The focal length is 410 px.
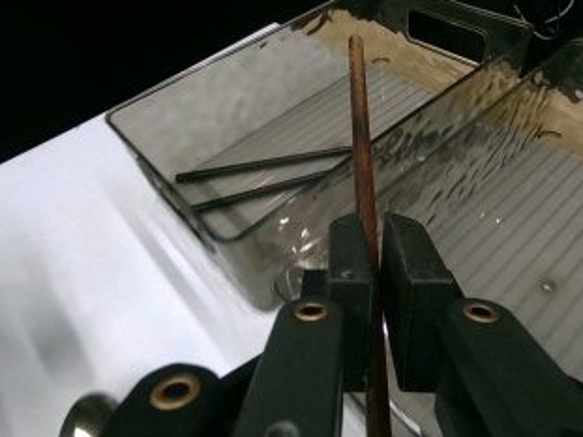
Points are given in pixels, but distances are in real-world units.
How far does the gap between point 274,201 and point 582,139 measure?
0.23 meters

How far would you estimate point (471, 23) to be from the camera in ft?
0.99

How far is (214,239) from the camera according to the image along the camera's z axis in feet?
0.64

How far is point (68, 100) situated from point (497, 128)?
453mm

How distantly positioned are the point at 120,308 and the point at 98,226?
0.08 m

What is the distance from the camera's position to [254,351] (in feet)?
0.78

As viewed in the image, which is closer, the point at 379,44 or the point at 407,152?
the point at 407,152

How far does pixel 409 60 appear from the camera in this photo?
371 millimetres

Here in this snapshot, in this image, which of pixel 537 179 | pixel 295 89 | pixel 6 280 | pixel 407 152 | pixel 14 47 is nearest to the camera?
pixel 407 152

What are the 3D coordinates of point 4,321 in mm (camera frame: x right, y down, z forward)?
(-187, 68, 286)

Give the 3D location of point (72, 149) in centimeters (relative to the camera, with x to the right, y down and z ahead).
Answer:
(-20.2, -6.5, 39.8)

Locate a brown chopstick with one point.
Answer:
(362, 132)

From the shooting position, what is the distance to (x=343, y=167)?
210mm

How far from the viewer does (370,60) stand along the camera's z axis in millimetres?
404

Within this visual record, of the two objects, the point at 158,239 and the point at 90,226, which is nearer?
the point at 158,239

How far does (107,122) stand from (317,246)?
15.9 centimetres

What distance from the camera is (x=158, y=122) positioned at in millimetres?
306

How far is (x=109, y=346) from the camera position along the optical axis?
25.8 cm
